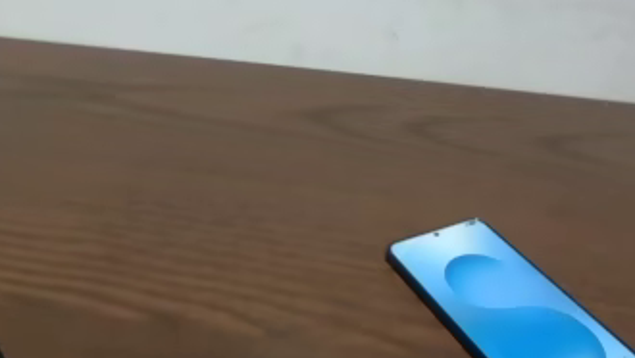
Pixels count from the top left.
Point 218,276 has a depth from the camera of 35 centimetres.
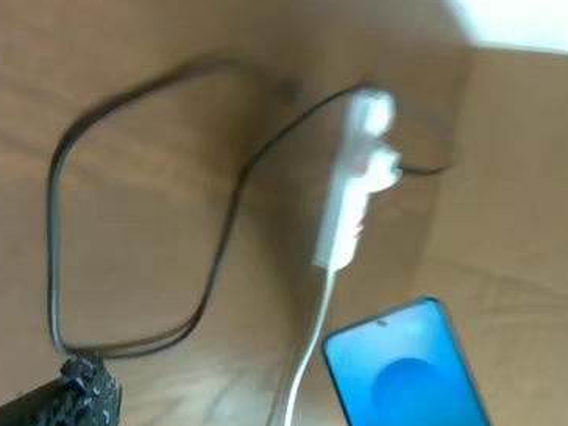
Point 173,361 has a depth from the camera of 44 centimetres.
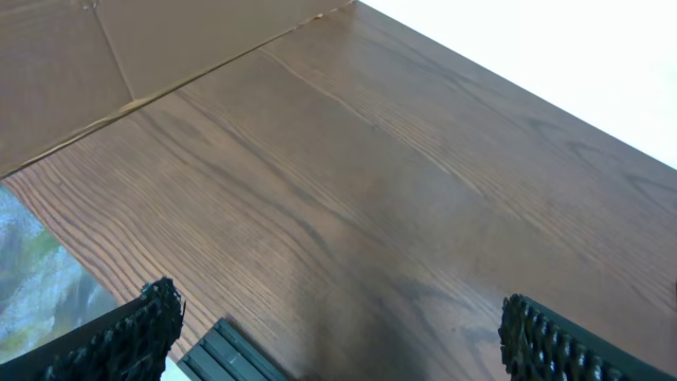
Point 529,138 has a depth from the camera of 65 centimetres.
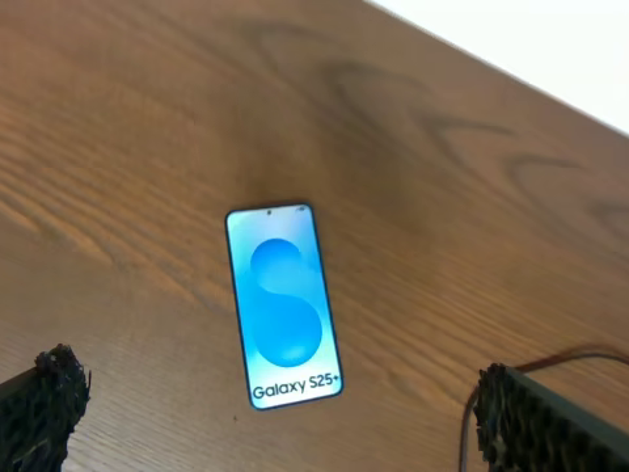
Point 406,245 has a depth from the camera of 39 centimetres.
